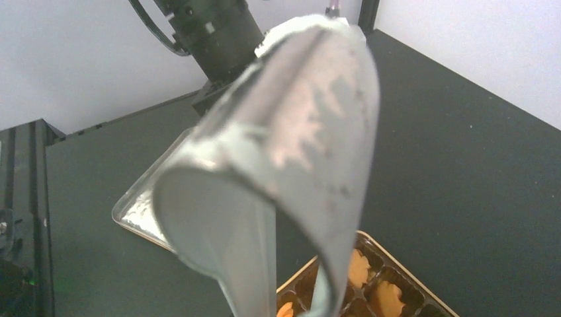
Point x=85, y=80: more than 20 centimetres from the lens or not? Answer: yes
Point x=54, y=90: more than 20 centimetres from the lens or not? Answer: yes
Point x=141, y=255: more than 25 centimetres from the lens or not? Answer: yes
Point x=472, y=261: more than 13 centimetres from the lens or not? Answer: yes
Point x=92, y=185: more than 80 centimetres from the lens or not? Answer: no
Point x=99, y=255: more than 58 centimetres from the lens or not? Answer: no
